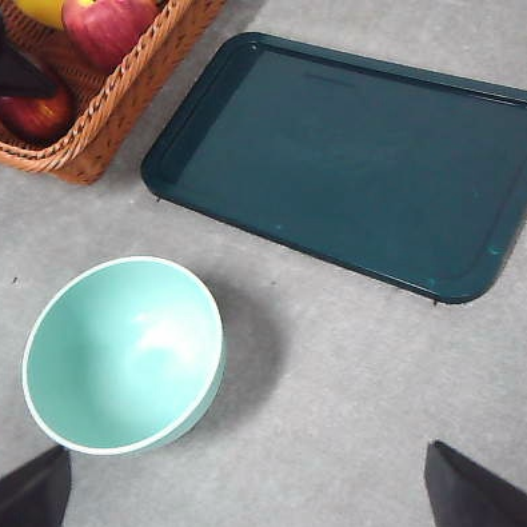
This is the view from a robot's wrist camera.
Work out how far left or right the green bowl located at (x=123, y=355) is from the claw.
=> That's 8.3 cm left.
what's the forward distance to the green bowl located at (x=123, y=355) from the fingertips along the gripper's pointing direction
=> Close to 25.9 cm.
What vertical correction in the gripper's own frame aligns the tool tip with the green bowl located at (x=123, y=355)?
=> Move the gripper 9.5 cm down.
